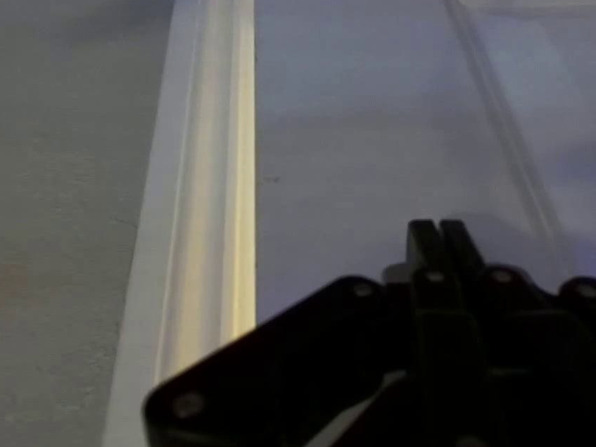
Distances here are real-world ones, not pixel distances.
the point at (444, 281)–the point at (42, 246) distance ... 0.242m
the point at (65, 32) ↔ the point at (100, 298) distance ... 0.244m
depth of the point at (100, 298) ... 0.271m
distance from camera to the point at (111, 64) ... 0.382m
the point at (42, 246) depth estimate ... 0.293m
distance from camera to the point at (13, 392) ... 0.250m
